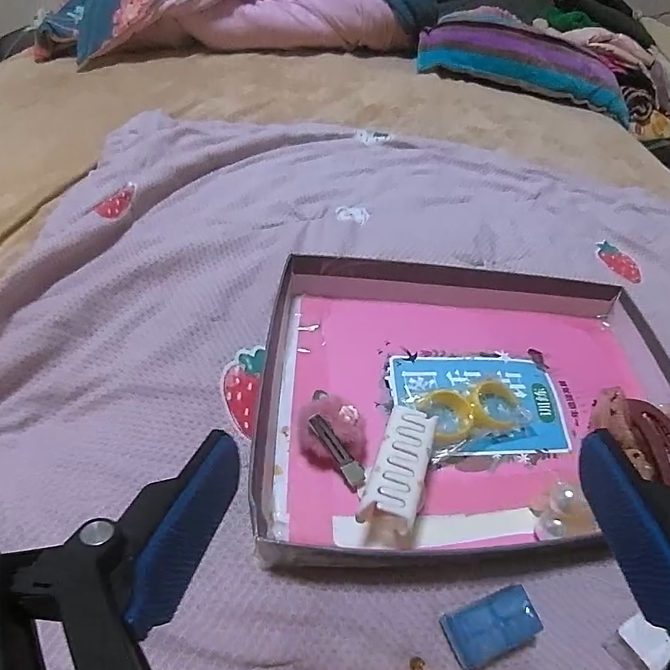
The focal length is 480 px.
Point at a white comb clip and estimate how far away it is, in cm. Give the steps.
Position in the image: (391, 495)
Edges: (374, 461), (425, 478)
Apparent size = sqrt((425 - 374)^2 + (478 - 461)^2) = 54 px
Actual size: about 2.7 cm
Depth = focal length * actual size / apparent size = 480 * 2.7 / 54 = 24.0 cm
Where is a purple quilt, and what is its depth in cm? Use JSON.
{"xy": [75, 391], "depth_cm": 26.2}
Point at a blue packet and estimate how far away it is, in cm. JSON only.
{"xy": [485, 630], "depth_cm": 19.0}
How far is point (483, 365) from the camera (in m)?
0.351
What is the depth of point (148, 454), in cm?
24.4
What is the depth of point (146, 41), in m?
0.935
